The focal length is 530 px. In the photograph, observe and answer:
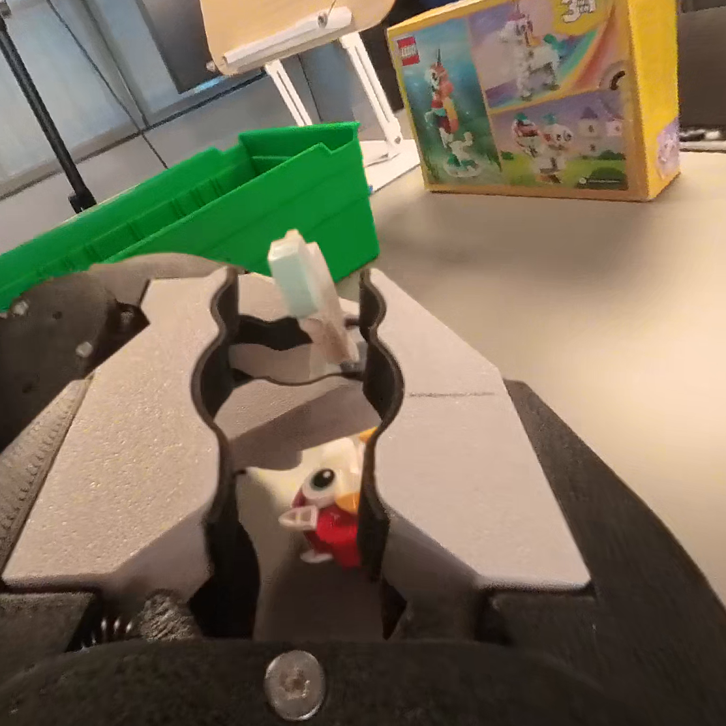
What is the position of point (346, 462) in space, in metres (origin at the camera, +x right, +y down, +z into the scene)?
(-0.009, 0.040, 0.219)

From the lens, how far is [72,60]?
7.379 feet

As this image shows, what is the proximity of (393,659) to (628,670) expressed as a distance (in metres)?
0.03

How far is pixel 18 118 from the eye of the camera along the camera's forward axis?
222.1cm

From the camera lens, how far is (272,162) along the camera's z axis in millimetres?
484

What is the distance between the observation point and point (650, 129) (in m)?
0.33

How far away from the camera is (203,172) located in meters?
0.49

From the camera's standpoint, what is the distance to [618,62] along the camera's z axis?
0.31m

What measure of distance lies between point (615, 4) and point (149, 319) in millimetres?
302

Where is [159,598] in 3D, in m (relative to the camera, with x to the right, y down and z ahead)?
(-0.024, 0.027, 0.060)

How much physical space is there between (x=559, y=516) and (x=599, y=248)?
0.961ft

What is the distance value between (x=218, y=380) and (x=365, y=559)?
0.11 m

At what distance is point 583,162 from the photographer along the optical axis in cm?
36.5

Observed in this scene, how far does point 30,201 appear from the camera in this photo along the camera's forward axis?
2.35 m

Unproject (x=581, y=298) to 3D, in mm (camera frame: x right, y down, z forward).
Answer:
(115, -36, 299)

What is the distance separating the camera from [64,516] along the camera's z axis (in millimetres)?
68
